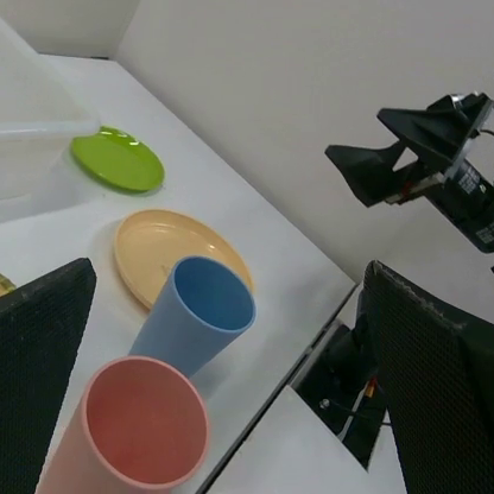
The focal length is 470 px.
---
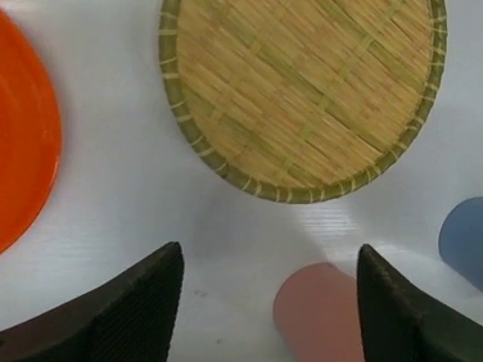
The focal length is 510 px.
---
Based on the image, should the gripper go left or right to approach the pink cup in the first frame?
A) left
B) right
A
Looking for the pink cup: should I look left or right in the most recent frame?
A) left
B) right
B
